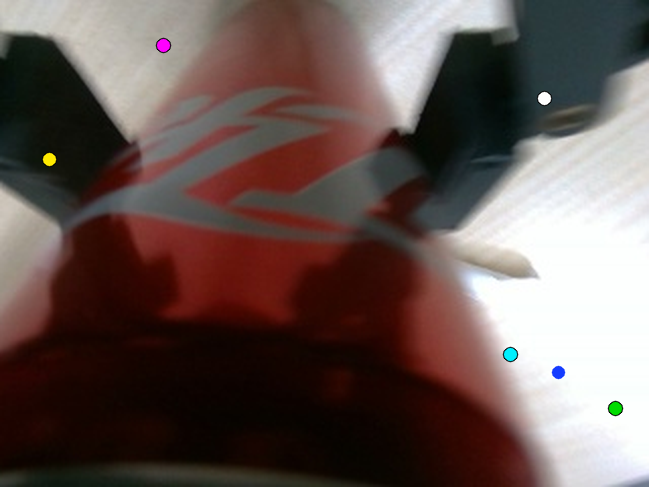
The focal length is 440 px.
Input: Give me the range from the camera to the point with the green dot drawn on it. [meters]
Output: About 0.280 m from the camera.
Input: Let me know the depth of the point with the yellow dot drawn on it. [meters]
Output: The depth is 0.069 m.
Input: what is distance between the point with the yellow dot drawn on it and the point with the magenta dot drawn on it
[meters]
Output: Around 0.094 m, point to point.
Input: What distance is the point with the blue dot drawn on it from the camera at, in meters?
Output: 0.256 m from the camera.
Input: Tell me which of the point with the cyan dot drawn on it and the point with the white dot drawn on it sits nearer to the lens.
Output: I'd say the point with the white dot drawn on it.
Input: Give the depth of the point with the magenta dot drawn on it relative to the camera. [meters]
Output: Its depth is about 0.145 m.
